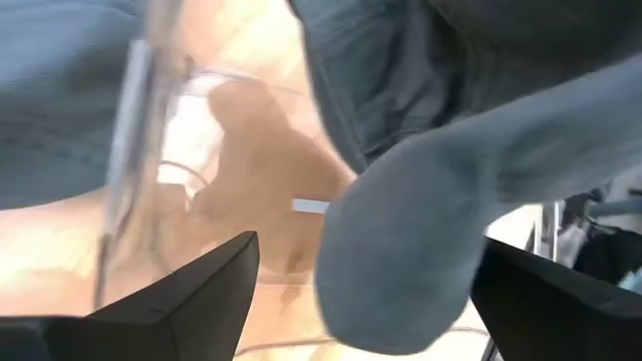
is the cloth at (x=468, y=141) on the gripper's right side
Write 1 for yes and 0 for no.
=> 1
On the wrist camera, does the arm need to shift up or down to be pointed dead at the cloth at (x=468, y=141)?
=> up
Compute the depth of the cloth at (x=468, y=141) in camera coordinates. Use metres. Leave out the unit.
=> 0.065
